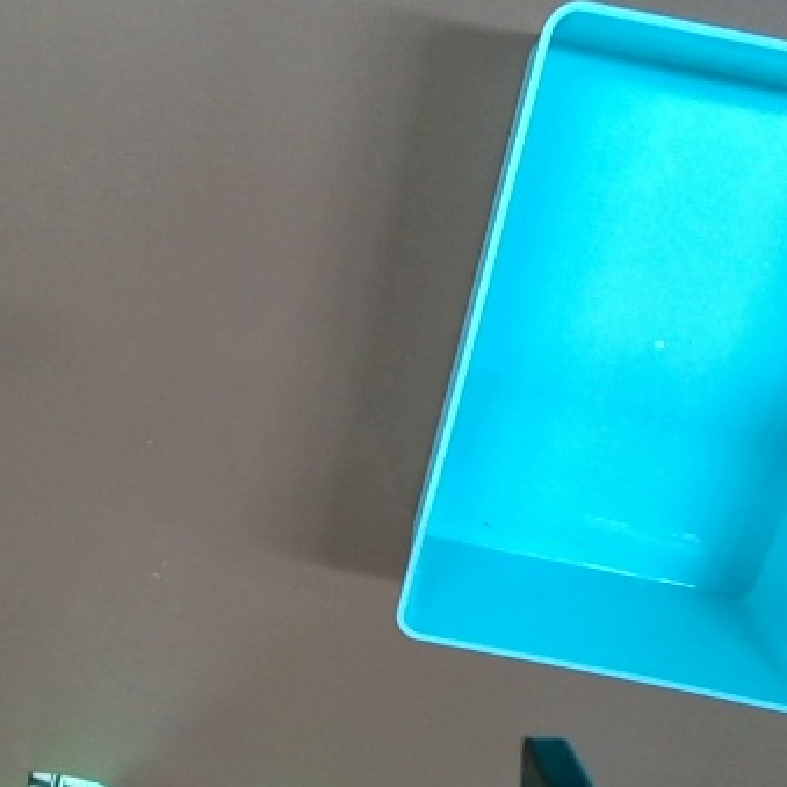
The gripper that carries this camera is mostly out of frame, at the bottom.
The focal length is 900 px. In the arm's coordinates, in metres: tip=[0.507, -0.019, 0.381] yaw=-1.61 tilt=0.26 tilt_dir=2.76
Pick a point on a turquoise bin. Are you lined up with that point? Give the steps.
Turquoise bin: pixel (767, 261)
Going straight down, the gripper lands at: (359, 294)
Gap right in the picture ≈ 0.227 m
Gap up in the picture ≈ 0.021 m
Picture right, in the arm's axes = (cos(yaw), sin(yaw)) = (cos(-1.61), sin(-1.61)) = (-0.039, -0.999)
Picture up, in the arm's axes = (-sin(yaw), cos(yaw)) = (0.999, -0.039)
Move = gap right · picture right + gap up · picture up = 0.227 · (-0.039, -0.999) + 0.021 · (0.999, -0.039) = (0.012, -0.228) m
Target = tip + move = (0.507, -0.019) + (0.012, -0.228) = (0.519, -0.247) m
Length of the move = √(0.012² + (-0.228)²) = 0.228 m
Lined up (within 0.02 m)? 0.228 ≥ 0.02, so no
